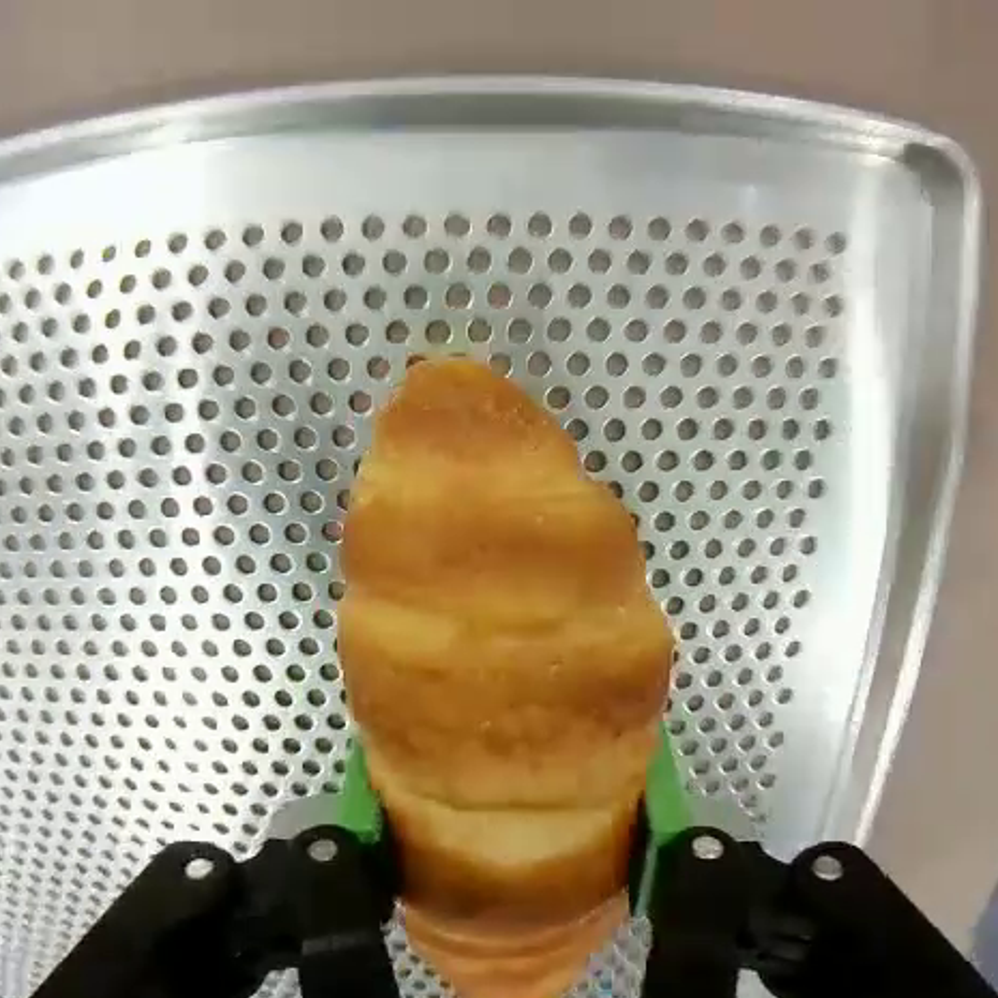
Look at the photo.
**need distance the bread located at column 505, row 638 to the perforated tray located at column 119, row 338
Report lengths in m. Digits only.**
0.109

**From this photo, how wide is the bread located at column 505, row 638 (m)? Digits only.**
0.049

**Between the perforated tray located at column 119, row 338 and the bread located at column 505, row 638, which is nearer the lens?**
bread

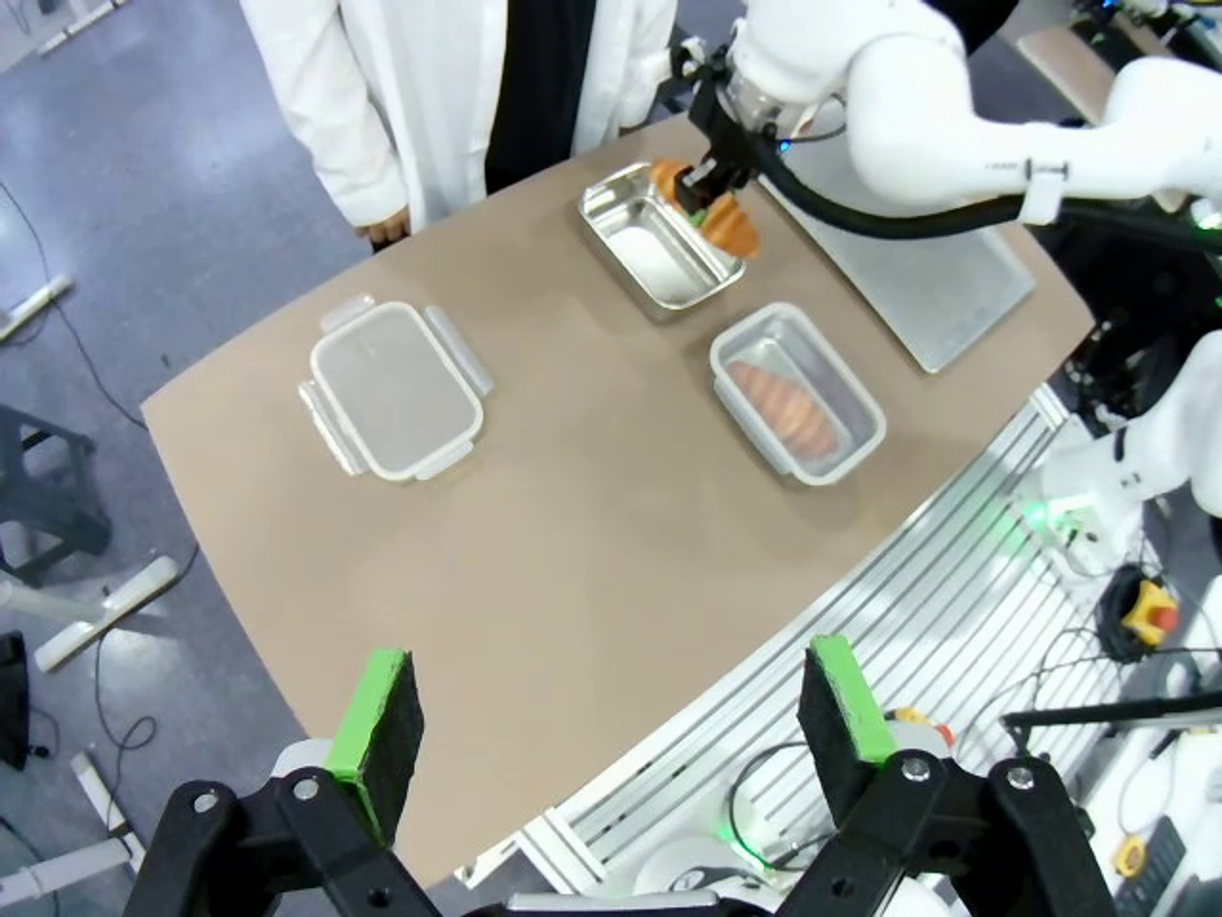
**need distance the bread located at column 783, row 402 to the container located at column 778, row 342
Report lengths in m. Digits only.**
0.075

